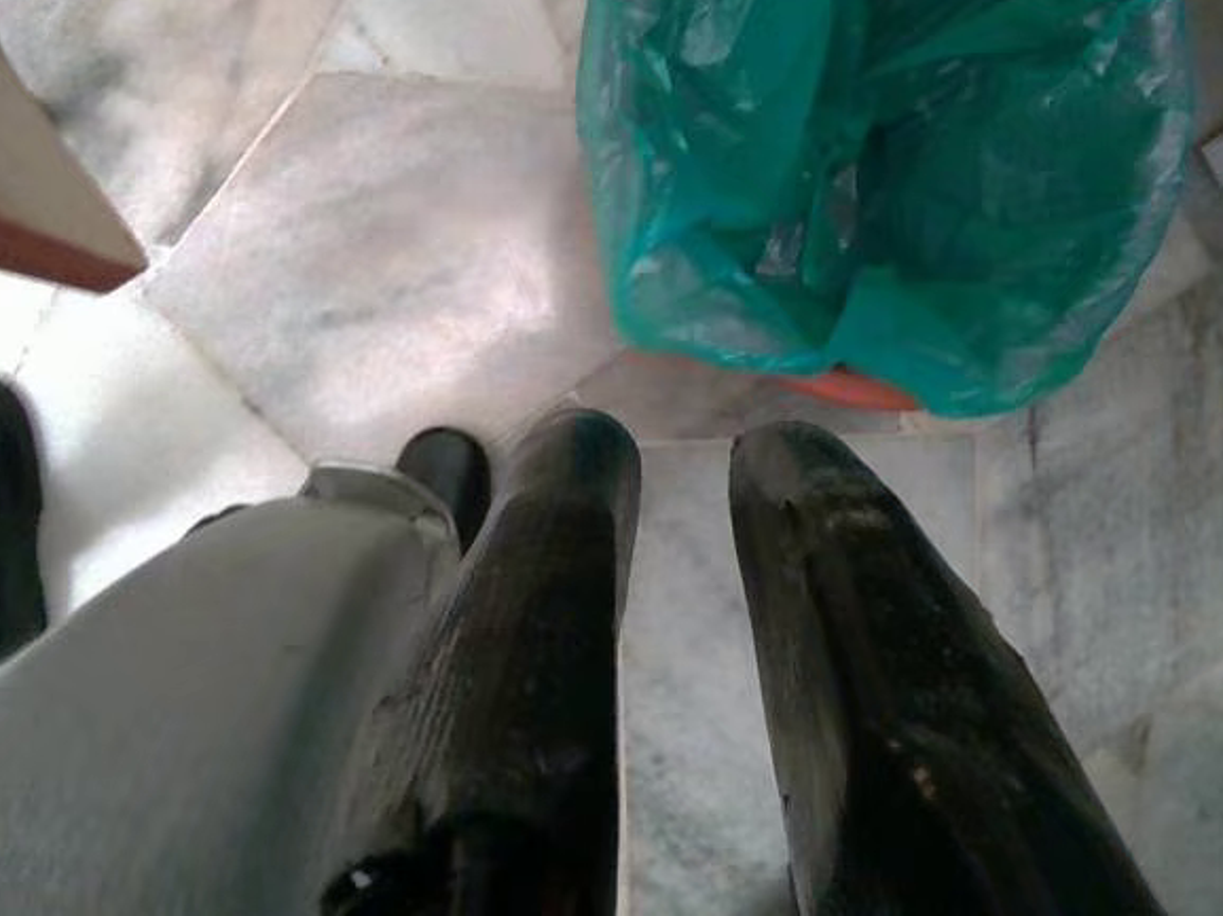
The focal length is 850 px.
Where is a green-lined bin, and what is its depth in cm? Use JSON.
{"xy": [898, 134], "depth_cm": 53.2}
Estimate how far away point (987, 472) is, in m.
0.675
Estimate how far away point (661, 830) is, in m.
0.643
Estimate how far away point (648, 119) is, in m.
0.328
